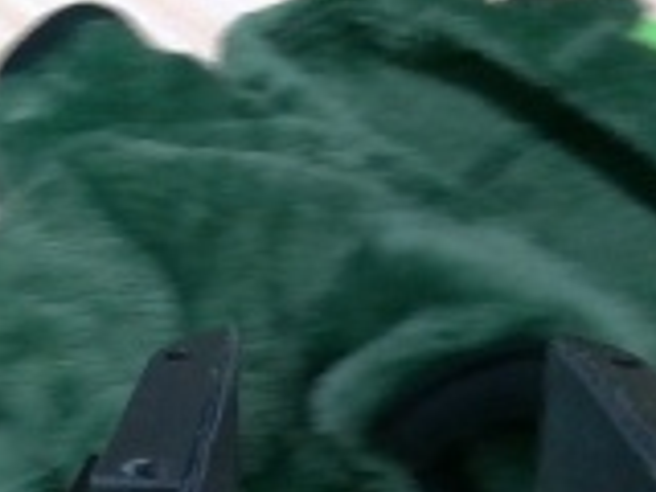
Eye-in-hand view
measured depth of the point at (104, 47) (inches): 7.9
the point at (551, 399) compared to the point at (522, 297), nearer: point at (551, 399)
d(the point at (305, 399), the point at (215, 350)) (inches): 2.3
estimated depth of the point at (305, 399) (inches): 5.8
